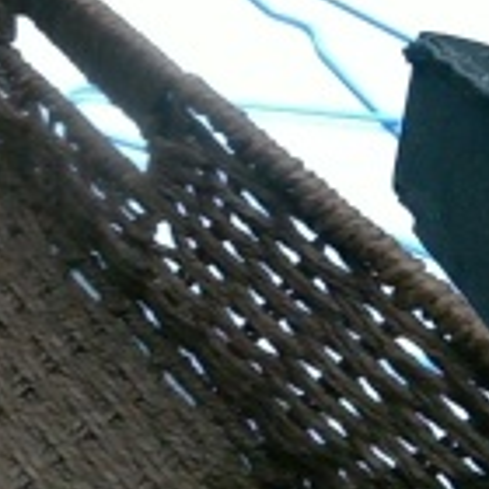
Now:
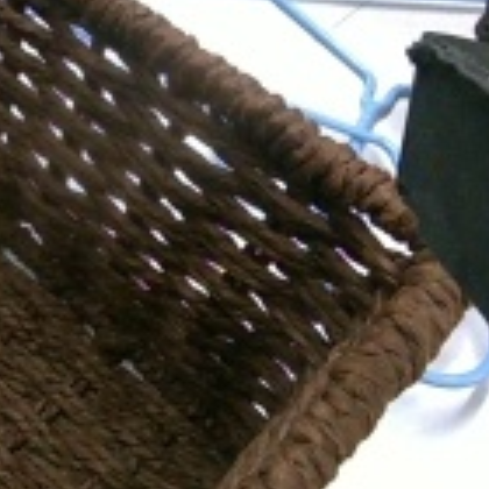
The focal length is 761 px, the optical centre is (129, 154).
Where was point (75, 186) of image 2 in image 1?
[266, 346]
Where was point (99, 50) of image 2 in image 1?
[321, 248]
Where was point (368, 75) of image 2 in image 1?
hidden
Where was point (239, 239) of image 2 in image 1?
[438, 430]
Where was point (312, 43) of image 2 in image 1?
hidden
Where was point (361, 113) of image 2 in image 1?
hidden
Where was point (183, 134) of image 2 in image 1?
[398, 335]
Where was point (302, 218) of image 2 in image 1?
out of view
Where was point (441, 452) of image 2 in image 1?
out of view
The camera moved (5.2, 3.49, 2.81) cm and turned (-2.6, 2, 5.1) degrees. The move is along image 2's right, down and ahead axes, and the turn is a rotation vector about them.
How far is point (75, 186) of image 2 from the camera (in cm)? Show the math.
In image 1: (266, 346)
Lens distortion: small
Corrected for the turn = (266, 346) rotated by (2.6, -2, -5.1) degrees = (252, 297)
Shift in x = 252 - 75 = 177 px
Pixels from centre = 252 - 129 = 123 px
Depth = (focal length * move right - pixels from centre * move ahead) / shift = (761 * 5.2 - 123 * 2.81) / 177 = (3957.2 - 345.63) / 177 = 3611.57 / 177 = 20.4 cm
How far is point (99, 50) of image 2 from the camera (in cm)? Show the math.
In image 1: (321, 248)
Lens distortion: small
Corrected for the turn = (321, 248) rotated by (2.6, -2, -5.1) degrees = (298, 197)
Shift in x = 298 - 99 = 199 px
Pixels from centre = 298 - 129 = 169 px
Depth = (focal length * move right - pixels from centre * move ahead) / shift = (761 * 5.2 - 169 * 2.81) / 199 = (3957.2 - 474.89) / 199 = 3482.31 / 199 = 17.5 cm
